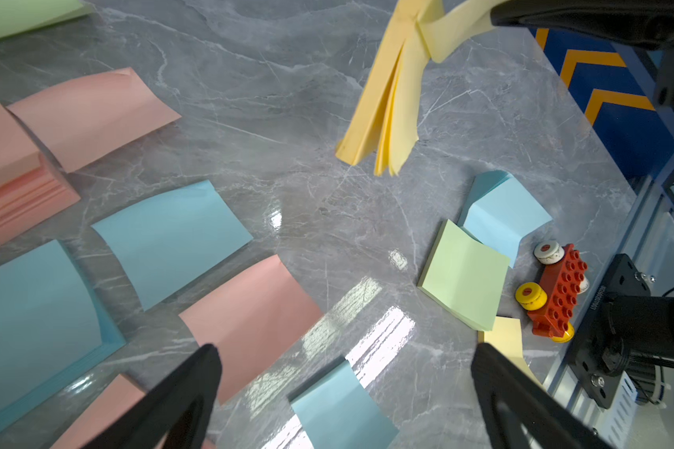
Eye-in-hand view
<question>how far away is the curled blue page at (173,238) from the camera in this shot
[cm]</question>
<answer>About 19.0 centimetres.</answer>
<question>How far is the curled pink page at (252,320) from my fingertips? [cm]</question>
<answer>About 12.3 centimetres.</answer>
<question>Is the target, the curled blue page at (173,238), left or right of where the fingers are?</question>
<answer>Left.</answer>
